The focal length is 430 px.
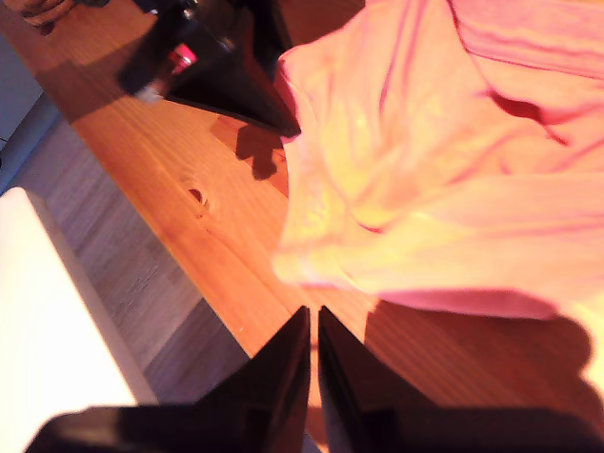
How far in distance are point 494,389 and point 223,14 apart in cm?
20.8

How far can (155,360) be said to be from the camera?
1209 mm

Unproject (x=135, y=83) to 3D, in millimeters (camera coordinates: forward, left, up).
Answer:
(185, 70, 61)

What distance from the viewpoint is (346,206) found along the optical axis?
0.823 feet

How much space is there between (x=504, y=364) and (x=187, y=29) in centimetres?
20.5

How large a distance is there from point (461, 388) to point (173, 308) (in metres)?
1.132

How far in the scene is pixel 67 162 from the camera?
173.1cm

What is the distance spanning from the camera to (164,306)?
1.252 metres

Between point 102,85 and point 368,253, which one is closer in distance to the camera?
point 368,253

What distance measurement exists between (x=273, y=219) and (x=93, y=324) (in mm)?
163

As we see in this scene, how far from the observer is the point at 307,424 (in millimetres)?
232

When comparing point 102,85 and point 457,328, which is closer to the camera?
point 457,328

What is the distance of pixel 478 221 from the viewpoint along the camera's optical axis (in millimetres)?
205

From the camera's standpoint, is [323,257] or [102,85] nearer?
[323,257]

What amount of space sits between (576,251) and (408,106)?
0.383 feet

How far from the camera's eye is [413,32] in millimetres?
248

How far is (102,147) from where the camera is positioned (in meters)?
0.411

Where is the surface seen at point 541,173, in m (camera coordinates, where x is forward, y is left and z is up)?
(0.211, -0.117, 0.026)

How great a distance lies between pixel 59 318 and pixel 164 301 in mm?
949

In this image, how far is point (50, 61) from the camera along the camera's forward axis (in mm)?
523

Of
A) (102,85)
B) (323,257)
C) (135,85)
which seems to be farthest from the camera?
(102,85)

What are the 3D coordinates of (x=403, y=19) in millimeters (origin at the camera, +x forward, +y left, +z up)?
(248, -58, 119)

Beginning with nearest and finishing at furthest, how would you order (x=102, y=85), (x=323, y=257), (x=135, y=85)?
(x=135, y=85) → (x=323, y=257) → (x=102, y=85)
